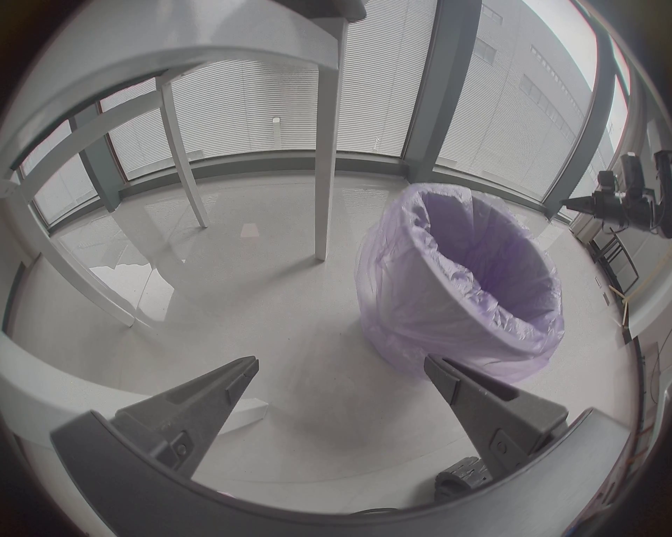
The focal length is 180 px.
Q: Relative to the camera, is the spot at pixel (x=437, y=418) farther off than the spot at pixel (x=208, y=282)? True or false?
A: False.
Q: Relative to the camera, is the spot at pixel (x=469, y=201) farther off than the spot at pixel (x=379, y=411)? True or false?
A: False.
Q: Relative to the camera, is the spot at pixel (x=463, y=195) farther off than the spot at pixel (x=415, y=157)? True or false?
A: False.
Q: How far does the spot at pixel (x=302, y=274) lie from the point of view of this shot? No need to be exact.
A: 0.40 metres.
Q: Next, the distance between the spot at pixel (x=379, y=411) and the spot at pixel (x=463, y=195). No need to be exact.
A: 0.35 metres.
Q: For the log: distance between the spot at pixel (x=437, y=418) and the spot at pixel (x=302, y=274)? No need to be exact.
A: 0.39 metres.
